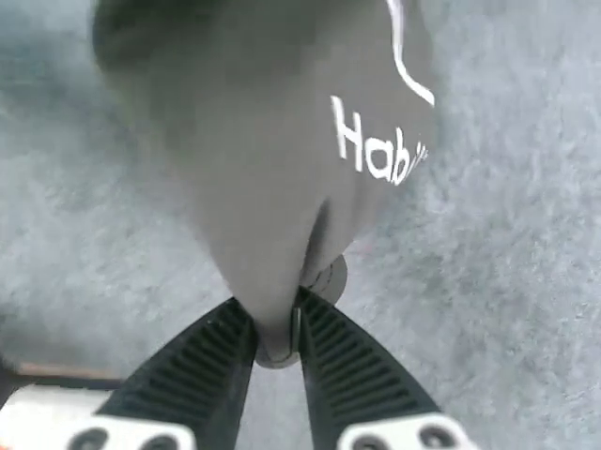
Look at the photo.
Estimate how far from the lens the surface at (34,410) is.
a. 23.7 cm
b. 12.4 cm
a
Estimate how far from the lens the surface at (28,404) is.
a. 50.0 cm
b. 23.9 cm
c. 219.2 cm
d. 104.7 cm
b
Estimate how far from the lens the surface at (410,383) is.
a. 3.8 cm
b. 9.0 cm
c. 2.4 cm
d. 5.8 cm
b
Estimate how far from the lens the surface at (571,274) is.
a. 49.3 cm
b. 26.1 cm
b
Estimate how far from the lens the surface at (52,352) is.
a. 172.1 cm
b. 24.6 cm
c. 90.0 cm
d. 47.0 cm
b
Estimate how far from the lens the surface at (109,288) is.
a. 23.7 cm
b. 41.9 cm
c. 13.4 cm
a
